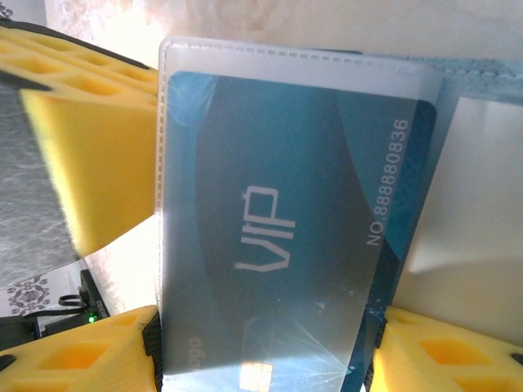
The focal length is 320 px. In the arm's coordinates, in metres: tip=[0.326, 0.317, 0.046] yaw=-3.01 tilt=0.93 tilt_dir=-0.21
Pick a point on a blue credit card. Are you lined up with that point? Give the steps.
Blue credit card: pixel (278, 204)
Going straight down, the gripper lands at: (263, 320)
Error right in the picture ≈ 0.016 m
Error up in the picture ≈ 0.038 m
Picture right, in the arm's axes = (cos(yaw), sin(yaw)) = (cos(-3.01), sin(-3.01)) = (-0.991, -0.131)
Picture up, in the arm's axes = (-sin(yaw), cos(yaw)) = (0.131, -0.991)
Move = error right × picture right + error up × picture up = 0.016 × (-0.991, -0.131) + 0.038 × (0.131, -0.991) = (-0.011, -0.040) m
New position = tip + move = (0.326, 0.317) + (-0.011, -0.040) = (0.315, 0.277) m
Distance to move = √((-0.011)² + (-0.040)²) = 0.041 m
Lined up (within 0.02 m)? 0.041 ≥ 0.02, so no
